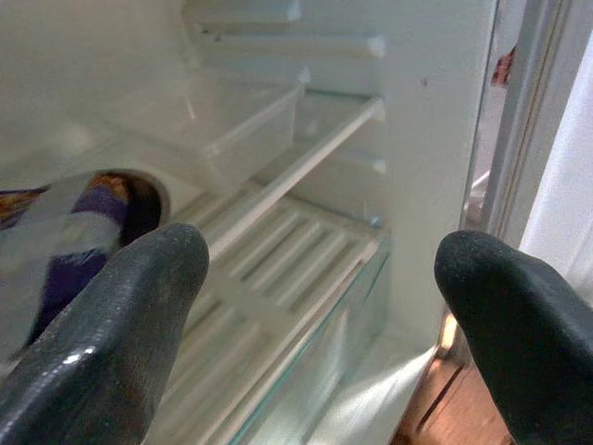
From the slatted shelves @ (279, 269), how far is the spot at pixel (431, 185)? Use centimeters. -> Close to 19.1 centimeters.
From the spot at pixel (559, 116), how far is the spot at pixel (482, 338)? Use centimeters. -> Close to 28.8 centimeters.
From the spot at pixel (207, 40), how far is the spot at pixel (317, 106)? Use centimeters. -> Close to 16.2 centimeters.
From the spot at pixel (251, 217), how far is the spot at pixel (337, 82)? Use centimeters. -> Close to 19.0 centimeters.
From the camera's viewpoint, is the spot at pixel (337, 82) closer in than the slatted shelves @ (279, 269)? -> Yes.
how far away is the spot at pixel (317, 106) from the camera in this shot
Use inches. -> Around 15.8 inches.
